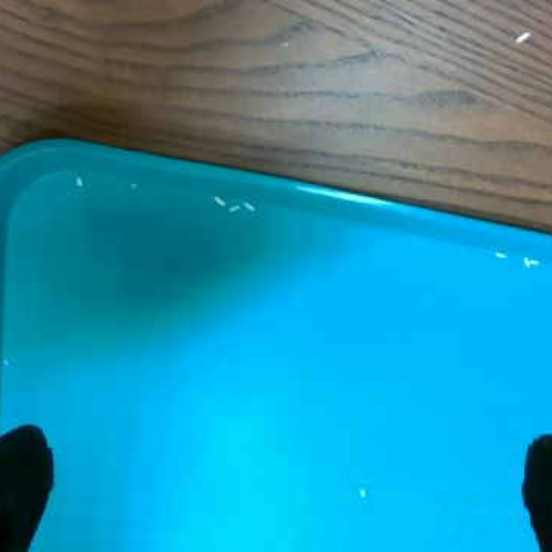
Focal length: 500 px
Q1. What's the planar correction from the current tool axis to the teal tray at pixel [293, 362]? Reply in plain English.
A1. To center the teal tray at pixel [293, 362] on the tool axis, the gripper moves 0.2 centimetres right and 8.9 centimetres down.

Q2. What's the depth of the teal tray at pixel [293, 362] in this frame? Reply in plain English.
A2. From the lens, the teal tray at pixel [293, 362] is about 27.2 centimetres away.

